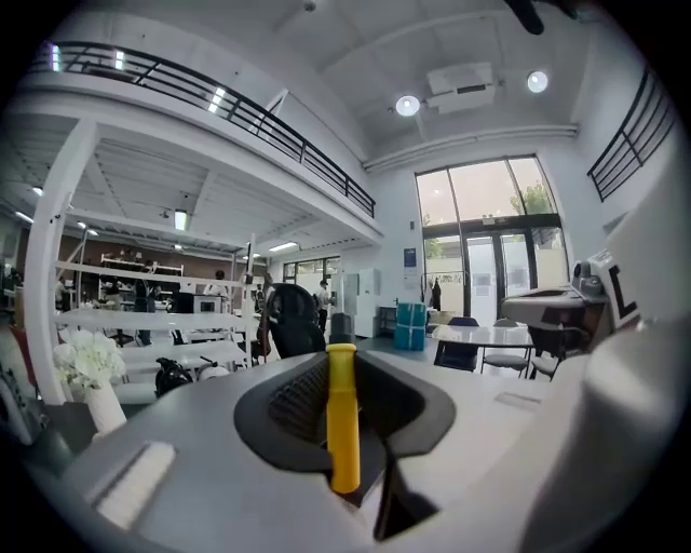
What depth does the camera see pixel (415, 230) at in meters?
3.92 m
If I drew a straight line from pixel (289, 147) to pixel (437, 321), how long would it be in meters?
4.67 m
Quick sanity check: pixel (412, 212) more than 8 m out from the camera? Reply YES or NO.
NO
Pixel (415, 230) from pixel (297, 181), distance in meters?
3.14 m
How far back from the lens is pixel (366, 171) in meters?
4.55 m
